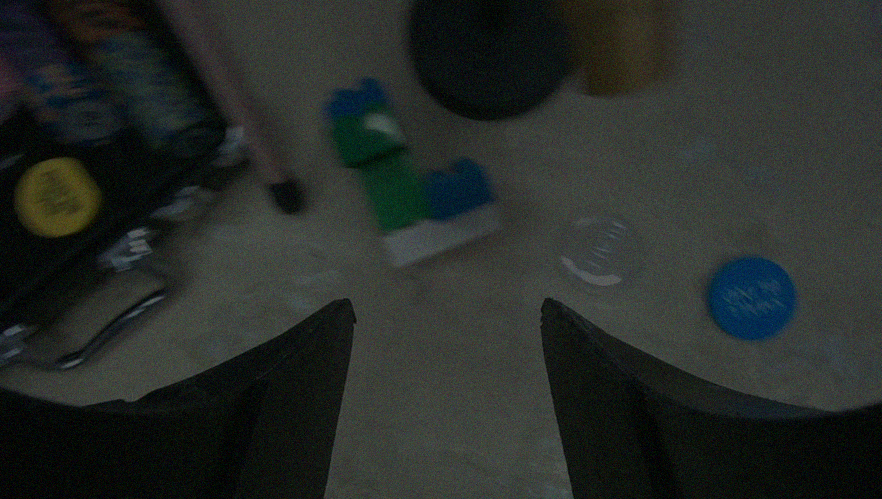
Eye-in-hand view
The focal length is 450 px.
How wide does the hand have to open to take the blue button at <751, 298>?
0.052 metres
